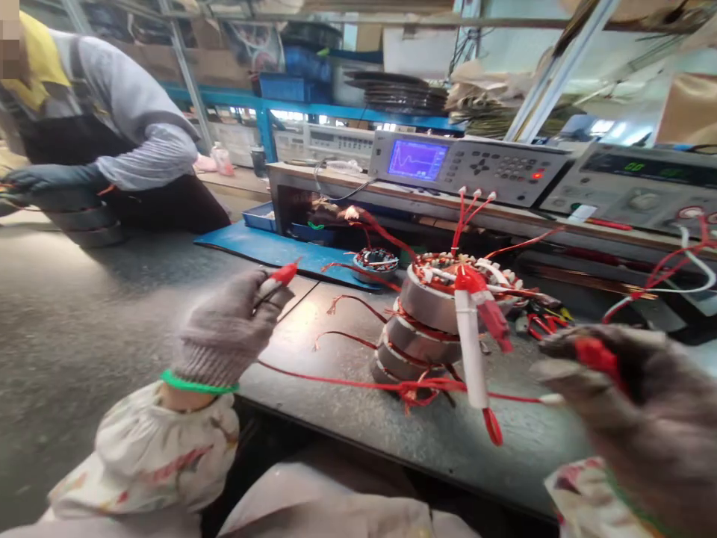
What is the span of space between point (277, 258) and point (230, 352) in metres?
0.506

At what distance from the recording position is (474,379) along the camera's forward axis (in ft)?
0.550

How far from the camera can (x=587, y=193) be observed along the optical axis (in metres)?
0.472

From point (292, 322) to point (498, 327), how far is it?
41.8cm

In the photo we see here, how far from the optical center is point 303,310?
524 millimetres

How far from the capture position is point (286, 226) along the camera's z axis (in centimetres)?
78.1

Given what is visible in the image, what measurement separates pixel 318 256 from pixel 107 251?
1.844 ft

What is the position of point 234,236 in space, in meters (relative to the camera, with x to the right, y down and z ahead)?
(-0.407, -0.141, 0.780)

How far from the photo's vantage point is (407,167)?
55.7cm

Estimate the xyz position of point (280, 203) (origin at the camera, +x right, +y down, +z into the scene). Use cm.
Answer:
(-24.0, -26.8, 72.8)

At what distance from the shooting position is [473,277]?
18.2cm

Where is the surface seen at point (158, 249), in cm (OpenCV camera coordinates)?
(-56.7, -7.1, 67.5)

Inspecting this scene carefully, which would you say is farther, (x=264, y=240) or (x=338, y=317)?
(x=264, y=240)

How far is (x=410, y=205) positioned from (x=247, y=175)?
144.4 cm

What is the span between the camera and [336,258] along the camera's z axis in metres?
0.672

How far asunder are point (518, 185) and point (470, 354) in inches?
20.08

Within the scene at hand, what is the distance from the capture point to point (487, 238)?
66.7cm

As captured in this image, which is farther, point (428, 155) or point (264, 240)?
point (264, 240)

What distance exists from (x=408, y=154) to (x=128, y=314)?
29.31 inches

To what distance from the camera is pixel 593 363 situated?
12.7cm
